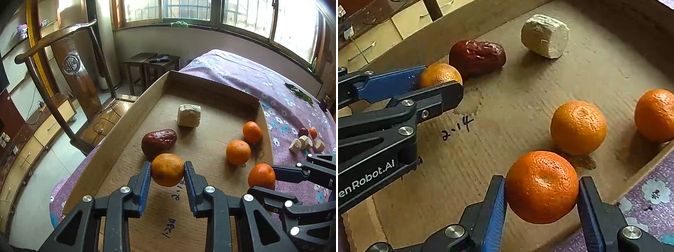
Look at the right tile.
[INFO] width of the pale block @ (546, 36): 4 cm
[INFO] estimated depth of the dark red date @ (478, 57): 20 cm
